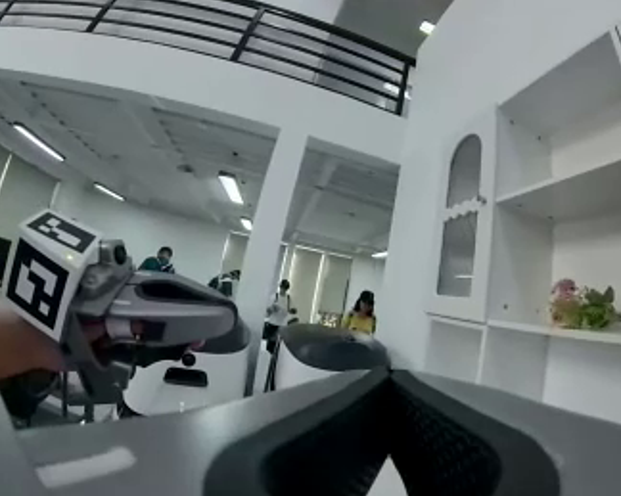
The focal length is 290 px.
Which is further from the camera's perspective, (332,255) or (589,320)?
(332,255)

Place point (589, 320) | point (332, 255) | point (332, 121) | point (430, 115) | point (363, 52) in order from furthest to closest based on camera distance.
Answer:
point (332, 255)
point (363, 52)
point (332, 121)
point (430, 115)
point (589, 320)

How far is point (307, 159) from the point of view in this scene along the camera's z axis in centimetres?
269.2

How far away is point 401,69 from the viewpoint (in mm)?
2408

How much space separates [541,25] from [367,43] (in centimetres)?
203.1

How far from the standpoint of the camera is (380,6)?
292.6 cm

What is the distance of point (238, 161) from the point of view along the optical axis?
11.372 ft

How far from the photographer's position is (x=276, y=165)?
204.7cm

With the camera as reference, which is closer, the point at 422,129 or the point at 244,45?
the point at 422,129

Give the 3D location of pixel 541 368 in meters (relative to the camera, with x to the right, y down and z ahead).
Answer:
(0.605, 0.349, 0.596)

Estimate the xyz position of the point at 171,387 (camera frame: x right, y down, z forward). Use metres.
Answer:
(-0.566, 0.543, 1.100)

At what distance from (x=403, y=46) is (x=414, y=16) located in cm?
46.3

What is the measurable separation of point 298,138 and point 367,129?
54.2 centimetres

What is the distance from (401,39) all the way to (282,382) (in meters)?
4.141

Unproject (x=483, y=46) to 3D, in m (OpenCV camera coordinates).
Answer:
(0.863, -1.089, 1.146)

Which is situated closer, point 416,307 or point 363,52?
point 416,307

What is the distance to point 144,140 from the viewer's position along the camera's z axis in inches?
128.58

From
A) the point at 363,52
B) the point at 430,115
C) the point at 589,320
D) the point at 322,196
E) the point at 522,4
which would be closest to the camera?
the point at 589,320

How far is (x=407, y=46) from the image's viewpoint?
327.6cm

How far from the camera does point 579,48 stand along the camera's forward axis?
378 millimetres

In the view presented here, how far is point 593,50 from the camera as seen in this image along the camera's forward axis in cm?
35.8

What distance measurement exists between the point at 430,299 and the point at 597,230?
0.536 metres

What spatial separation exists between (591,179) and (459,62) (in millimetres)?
1481
